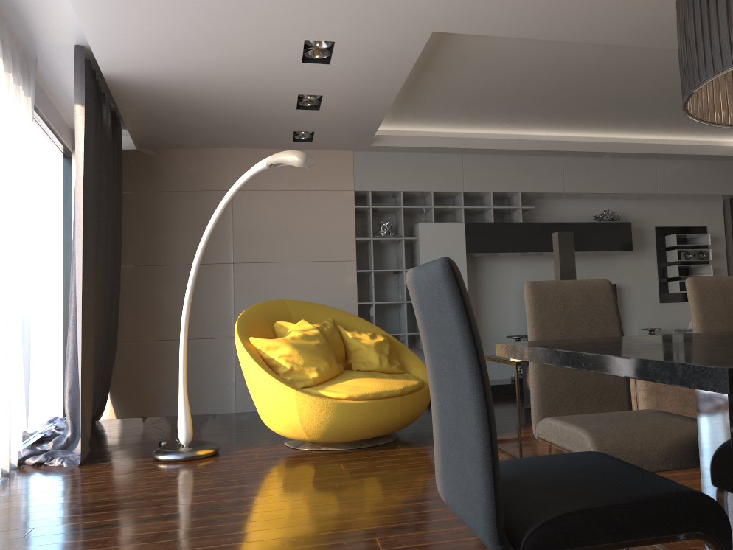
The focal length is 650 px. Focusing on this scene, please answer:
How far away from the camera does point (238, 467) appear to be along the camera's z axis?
3.90m

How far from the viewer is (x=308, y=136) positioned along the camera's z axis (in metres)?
6.05

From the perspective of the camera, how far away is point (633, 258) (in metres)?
7.28

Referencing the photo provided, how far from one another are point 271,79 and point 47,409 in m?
3.21

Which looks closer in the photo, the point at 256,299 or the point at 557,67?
the point at 557,67

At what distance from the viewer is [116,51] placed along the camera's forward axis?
4.09m

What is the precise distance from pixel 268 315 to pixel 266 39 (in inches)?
75.4

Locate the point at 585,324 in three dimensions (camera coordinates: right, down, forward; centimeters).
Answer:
(82, 18, 237)

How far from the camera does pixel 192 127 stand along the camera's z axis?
5.66 meters

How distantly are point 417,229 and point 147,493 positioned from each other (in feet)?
12.8

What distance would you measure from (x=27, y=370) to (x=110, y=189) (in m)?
1.68

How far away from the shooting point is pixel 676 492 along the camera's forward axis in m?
1.22

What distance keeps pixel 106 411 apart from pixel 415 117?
3915 millimetres

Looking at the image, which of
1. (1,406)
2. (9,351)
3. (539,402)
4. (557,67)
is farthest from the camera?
(557,67)

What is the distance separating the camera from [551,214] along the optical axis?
282 inches

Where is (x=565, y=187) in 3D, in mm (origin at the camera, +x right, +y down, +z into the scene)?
(2140, -943, 6808)

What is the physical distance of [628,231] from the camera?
22.6 ft

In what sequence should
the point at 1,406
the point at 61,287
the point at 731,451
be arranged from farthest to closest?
1. the point at 61,287
2. the point at 1,406
3. the point at 731,451

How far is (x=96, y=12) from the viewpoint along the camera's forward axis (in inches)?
141

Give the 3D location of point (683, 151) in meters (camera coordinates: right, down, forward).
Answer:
(3.48, -1.36, 6.81)

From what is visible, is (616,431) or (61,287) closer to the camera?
(616,431)

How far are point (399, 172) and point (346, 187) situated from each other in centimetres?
57

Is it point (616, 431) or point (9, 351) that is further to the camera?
point (9, 351)
